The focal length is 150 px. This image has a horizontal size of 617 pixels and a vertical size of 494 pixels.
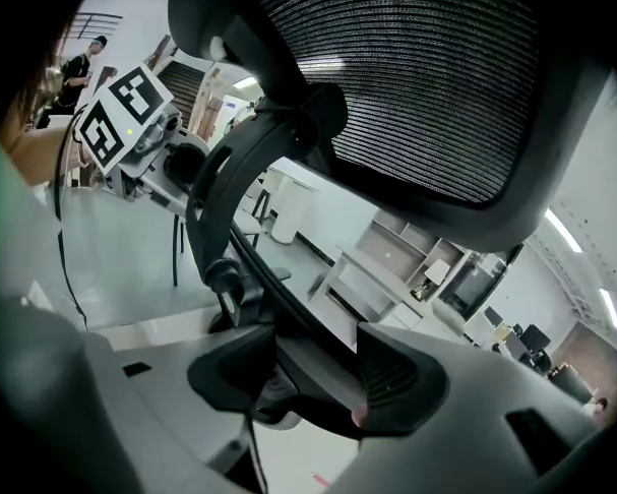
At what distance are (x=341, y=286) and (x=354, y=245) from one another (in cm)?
45.6

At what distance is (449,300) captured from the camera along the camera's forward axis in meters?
2.939

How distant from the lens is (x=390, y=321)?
1.076 metres

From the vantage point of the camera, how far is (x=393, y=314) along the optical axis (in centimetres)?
106.0

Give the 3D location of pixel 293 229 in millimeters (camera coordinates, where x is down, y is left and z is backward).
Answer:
(-212, 182, -1820)

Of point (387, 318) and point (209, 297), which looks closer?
point (209, 297)

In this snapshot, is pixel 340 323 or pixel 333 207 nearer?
pixel 340 323

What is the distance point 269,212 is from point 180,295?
6.035ft

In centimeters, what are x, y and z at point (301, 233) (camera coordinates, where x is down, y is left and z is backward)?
(-19.4, 10.1, -215.7)

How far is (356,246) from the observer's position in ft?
5.150

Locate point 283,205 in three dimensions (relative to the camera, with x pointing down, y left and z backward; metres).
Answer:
(-0.471, 0.291, -1.717)

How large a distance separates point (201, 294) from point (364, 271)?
3.828ft

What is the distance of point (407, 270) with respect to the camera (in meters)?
1.313

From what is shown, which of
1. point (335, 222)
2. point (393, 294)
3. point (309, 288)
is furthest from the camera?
point (335, 222)

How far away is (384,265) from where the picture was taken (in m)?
1.460

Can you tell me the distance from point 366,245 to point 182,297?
1.617m

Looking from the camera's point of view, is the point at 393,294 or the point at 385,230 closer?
the point at 393,294

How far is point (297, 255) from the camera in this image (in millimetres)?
1799

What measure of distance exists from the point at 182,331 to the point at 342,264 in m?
1.347

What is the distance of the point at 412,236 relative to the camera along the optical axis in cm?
125.7

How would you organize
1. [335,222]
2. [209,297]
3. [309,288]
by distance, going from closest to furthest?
[209,297], [309,288], [335,222]

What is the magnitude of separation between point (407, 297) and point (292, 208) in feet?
4.645

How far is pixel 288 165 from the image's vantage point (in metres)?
2.275
